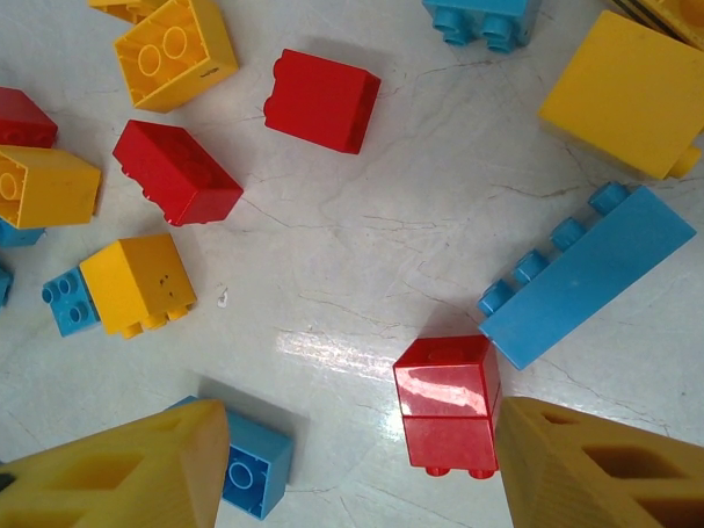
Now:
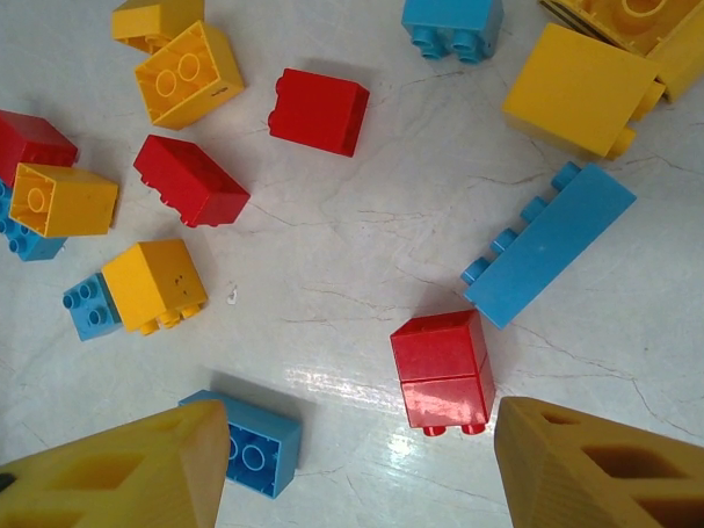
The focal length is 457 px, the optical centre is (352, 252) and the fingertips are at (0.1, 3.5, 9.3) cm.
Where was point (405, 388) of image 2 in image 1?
[407, 422]
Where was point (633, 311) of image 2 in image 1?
[672, 351]
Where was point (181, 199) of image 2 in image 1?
[165, 194]
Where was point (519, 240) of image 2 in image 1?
[548, 271]
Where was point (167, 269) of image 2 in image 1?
[151, 269]
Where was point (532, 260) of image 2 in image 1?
[562, 295]
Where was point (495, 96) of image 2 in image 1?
[528, 93]
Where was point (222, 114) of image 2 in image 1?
[213, 96]
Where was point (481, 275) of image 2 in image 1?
[502, 307]
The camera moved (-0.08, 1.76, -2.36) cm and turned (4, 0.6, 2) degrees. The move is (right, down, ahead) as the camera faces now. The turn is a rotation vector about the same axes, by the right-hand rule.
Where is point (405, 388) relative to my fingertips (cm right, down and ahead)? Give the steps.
In image 1: (407, 422)
Lens distortion: small
With the camera's turn undone = (407, 422) rotated by (-4, -0.6, -2) degrees = (410, 457)
Shift in y = 457 - 388 = 69 px
Pixels from centre = 457 - 252 = 205 px
Depth = (focal length · move down - pixels from centre · move ahead) / shift = (457 · 1.76 - 205 · (-2.36)) / 69 = (804.32 - (-483.8)) / 69 = 1288.12 / 69 = 18.7 cm
Right of the camera = (x - centre x) · depth / focal length = (405 - 352) · 18.7 / 457 = 2.2 cm
Down from the camera = (y - centre y) · depth / focal length = (388 - 252) · 18.7 / 457 = 5.6 cm
From the fingertips = (right, down, depth) - fingertips = (2.2, 5.6, 18.7) - (0.1, 3.5, 9.3) = (2.1, 2.1, 9.4) cm
Between the fingers? no
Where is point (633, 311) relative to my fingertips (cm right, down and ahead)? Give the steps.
In image 1: (672, 351)
Lens distortion: small
With the camera's turn undone = (672, 351) rotated by (-4, -0.6, -2) degrees = (674, 373)
Shift in y = 373 - 311 = 62 px
Pixels from centre = 373 - 252 = 121 px
Depth = (focal length · move down - pixels from centre · move ahead) / shift = (457 · 1.76 - 121 · (-2.36)) / 62 = (804.32 - (-285.56)) / 62 = 1089.88 / 62 = 17.6 cm
Right of the camera = (x - centre x) · depth / focal length = (633 - 352) · 17.6 / 457 = 10.8 cm
Down from the camera = (y - centre y) · depth / focal length = (311 - 252) · 17.6 / 457 = 2.3 cm
From the fingertips = (right, down, depth) - fingertips = (10.8, 2.3, 17.6) - (0.1, 3.5, 9.3) = (10.7, -1.2, 8.3) cm
Between the fingers? no
